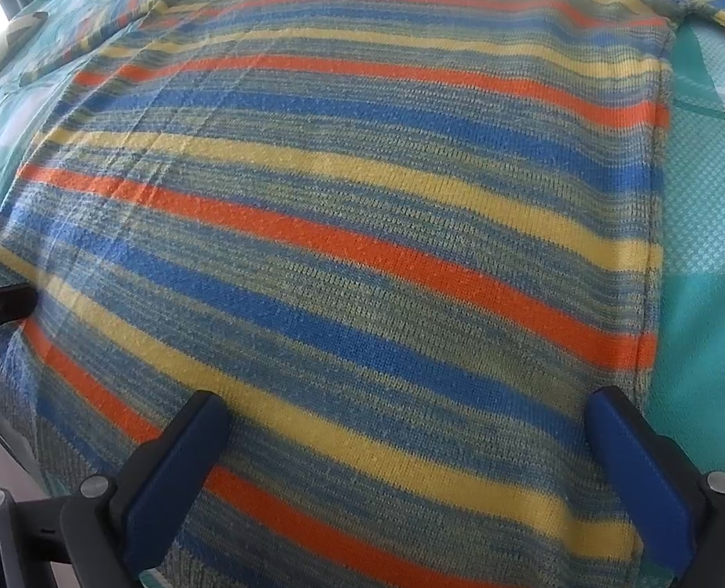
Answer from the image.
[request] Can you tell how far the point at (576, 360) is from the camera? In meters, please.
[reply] 0.096m
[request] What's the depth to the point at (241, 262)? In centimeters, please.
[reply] 12.7cm
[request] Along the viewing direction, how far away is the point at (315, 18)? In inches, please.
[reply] 7.5in
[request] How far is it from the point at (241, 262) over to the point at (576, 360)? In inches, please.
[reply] 3.9in
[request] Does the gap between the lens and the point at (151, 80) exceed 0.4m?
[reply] No
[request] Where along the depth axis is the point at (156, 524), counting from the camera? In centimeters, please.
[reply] 6.9cm
